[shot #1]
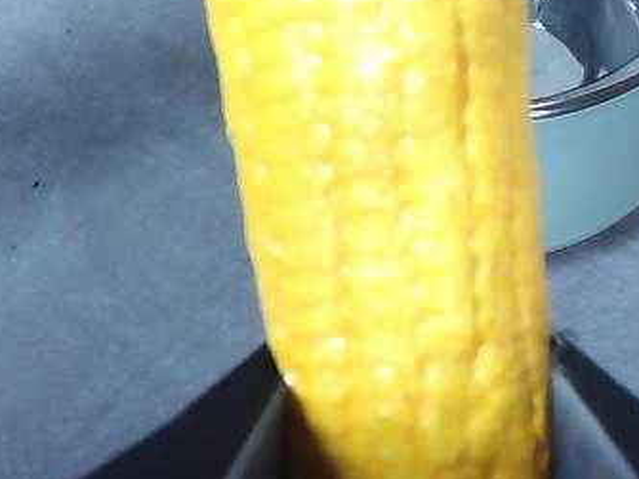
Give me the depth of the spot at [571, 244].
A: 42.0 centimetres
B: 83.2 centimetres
A
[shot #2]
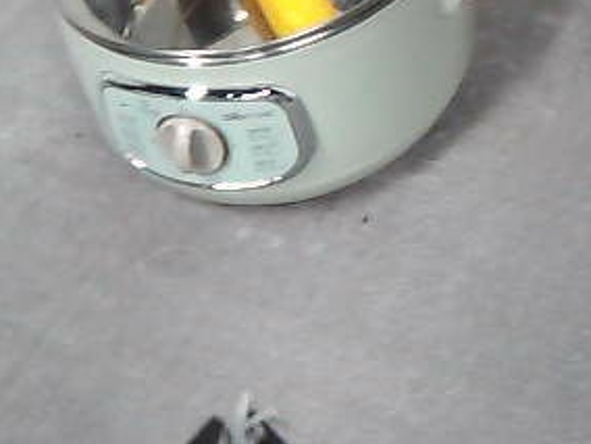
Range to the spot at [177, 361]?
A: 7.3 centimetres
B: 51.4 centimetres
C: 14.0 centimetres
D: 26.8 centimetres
B
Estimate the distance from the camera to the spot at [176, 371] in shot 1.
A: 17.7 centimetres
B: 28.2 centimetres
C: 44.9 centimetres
C
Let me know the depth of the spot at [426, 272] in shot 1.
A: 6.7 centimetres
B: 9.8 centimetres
B
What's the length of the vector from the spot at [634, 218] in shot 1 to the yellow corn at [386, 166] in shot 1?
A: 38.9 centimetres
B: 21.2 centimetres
A
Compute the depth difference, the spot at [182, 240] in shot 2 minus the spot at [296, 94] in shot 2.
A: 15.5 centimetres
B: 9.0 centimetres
B
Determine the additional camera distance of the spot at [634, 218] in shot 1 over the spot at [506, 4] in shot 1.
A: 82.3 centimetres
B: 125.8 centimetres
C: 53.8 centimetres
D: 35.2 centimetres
D
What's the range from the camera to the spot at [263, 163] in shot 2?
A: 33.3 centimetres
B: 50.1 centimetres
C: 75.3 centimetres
B
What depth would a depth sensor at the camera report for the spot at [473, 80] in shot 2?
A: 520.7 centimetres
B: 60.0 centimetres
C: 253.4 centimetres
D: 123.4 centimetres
B
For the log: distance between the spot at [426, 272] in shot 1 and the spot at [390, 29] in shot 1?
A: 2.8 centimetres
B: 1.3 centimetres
A
